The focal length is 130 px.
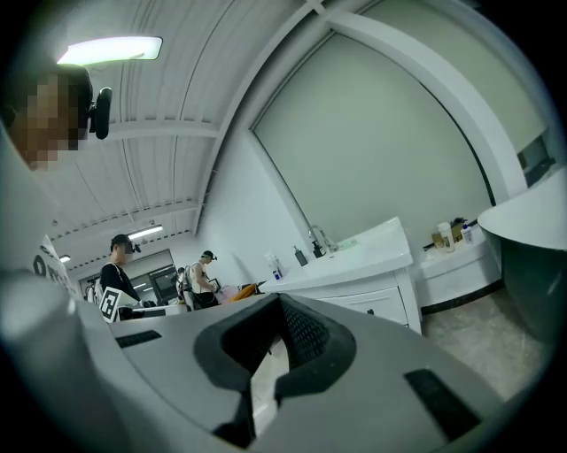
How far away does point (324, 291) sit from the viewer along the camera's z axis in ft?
2.07

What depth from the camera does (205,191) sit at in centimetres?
250.5

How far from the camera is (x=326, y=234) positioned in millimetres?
1241

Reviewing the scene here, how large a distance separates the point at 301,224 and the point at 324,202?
30.5cm

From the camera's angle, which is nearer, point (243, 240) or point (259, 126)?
point (259, 126)

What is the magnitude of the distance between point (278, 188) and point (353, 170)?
71.5 centimetres

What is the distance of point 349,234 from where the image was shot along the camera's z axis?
1.09 meters

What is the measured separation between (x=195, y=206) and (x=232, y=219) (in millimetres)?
1352

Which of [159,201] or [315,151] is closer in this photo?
[315,151]

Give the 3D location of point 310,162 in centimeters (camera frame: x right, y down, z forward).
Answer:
(25.7, -60.3, 114.6)

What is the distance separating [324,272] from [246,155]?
1.49 metres

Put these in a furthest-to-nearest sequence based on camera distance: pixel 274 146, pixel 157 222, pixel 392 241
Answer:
pixel 157 222
pixel 274 146
pixel 392 241

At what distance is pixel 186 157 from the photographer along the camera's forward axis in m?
1.66

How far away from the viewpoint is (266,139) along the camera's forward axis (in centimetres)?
140.6

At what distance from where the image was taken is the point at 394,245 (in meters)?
0.45

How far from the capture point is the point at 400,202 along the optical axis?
775 millimetres

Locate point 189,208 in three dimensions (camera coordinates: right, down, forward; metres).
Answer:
(-2.024, -0.423, 2.553)

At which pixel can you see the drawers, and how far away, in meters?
(376,306), 0.465 meters
